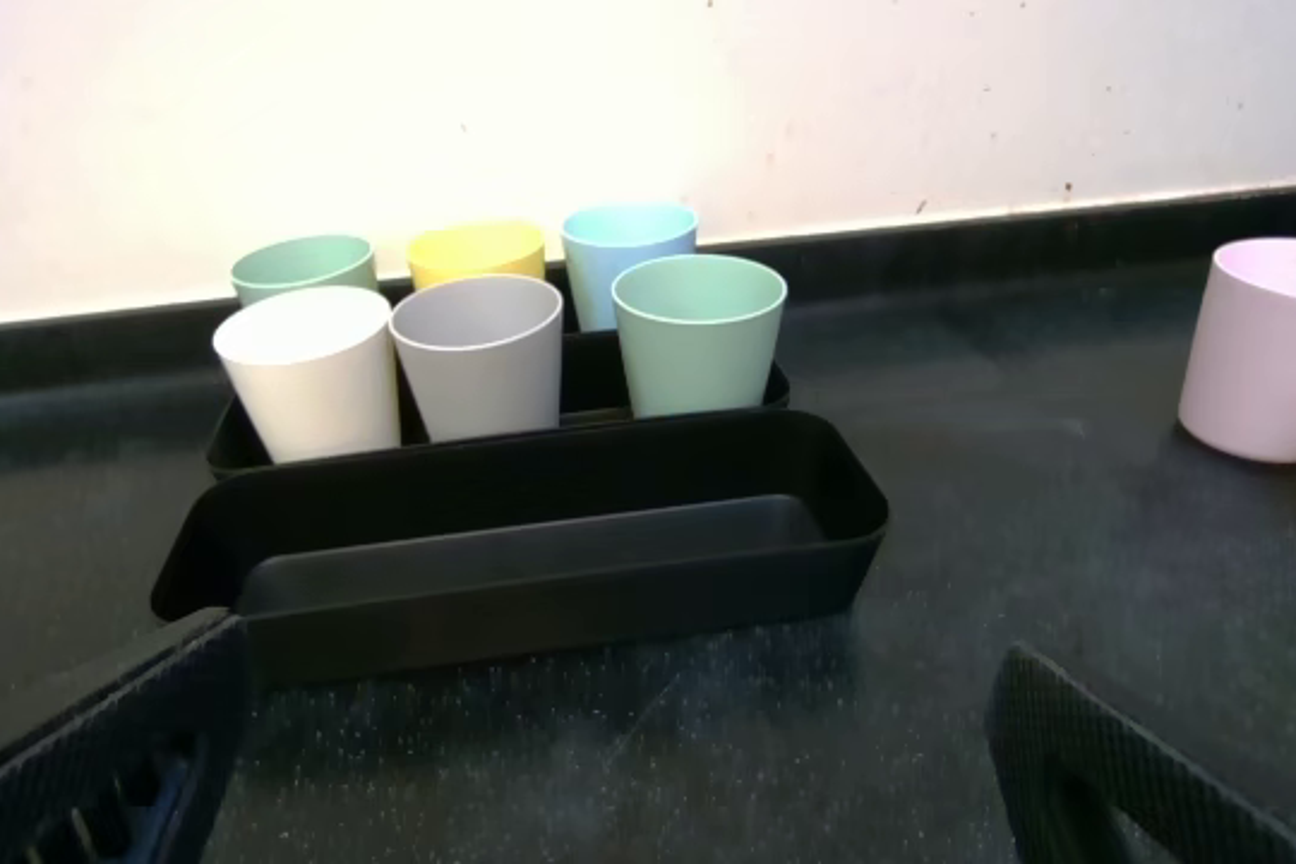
(1) Does dragging the pink cup leftward take it away from the middle of the image?
Solution: no
(2) To move the pink cup off the picture by the shortest route, should it be slid right or left?
Solution: right
